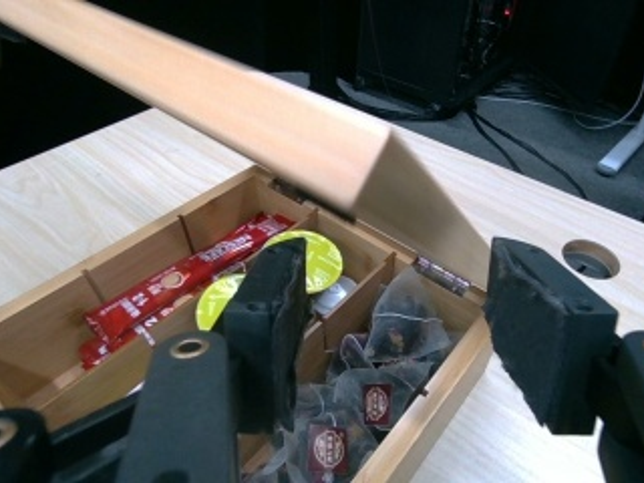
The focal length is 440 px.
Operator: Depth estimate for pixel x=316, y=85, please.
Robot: 1751 millimeters.
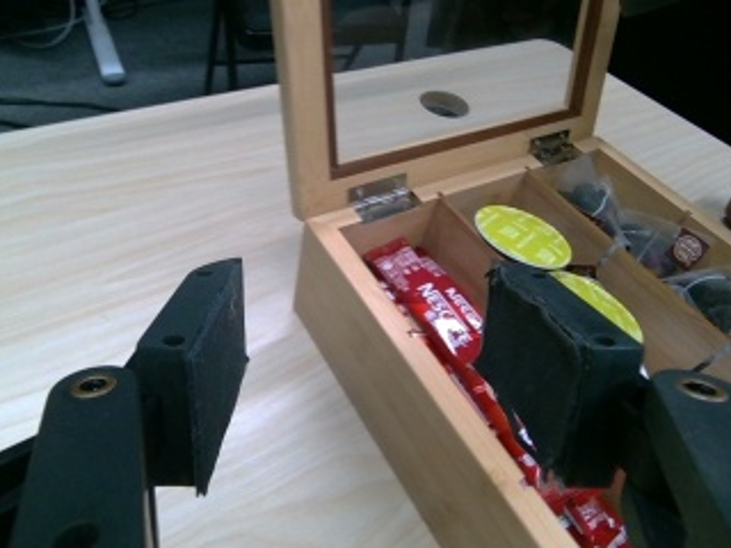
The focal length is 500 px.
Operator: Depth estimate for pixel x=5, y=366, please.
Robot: 242 millimeters.
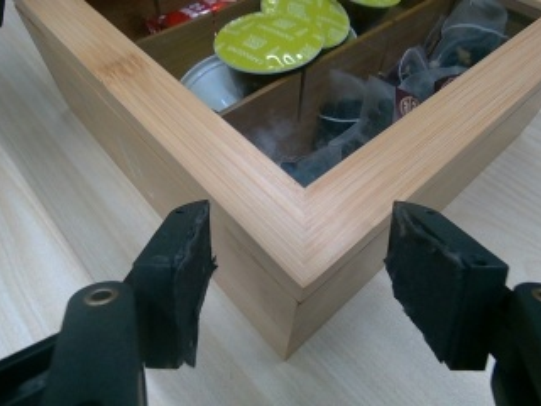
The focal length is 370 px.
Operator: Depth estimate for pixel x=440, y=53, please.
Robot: 202 millimeters.
